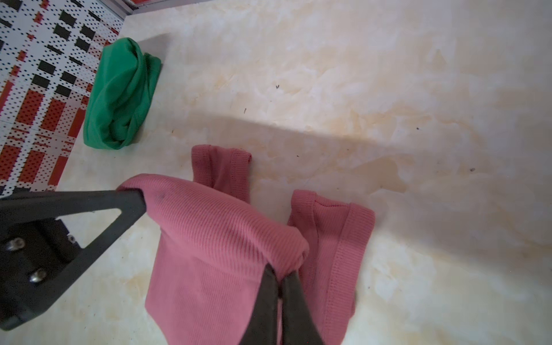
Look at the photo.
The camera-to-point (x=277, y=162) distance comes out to 20.5 centimetres.
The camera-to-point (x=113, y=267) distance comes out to 28.3 centimetres.
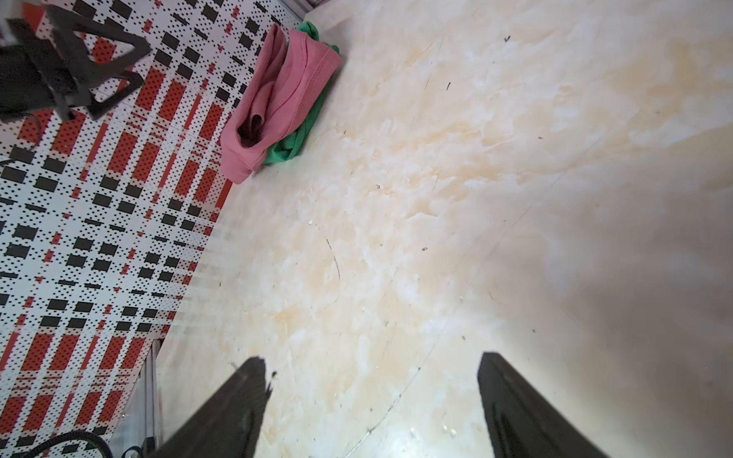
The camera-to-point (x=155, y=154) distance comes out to 52.8 centimetres.
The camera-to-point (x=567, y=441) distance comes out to 6.1 centimetres.
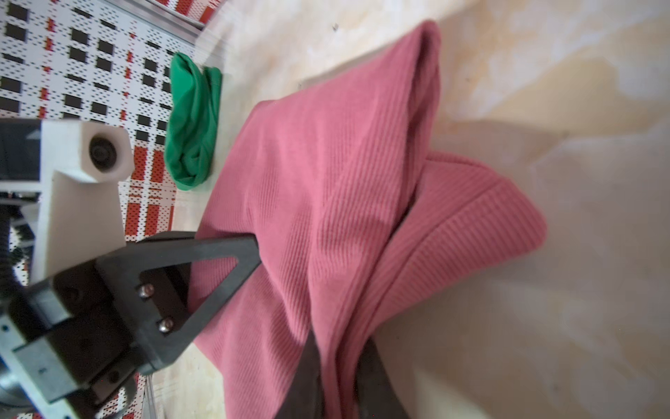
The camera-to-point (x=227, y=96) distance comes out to 31.4 centimetres.
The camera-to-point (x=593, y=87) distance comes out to 7.0 centimetres.
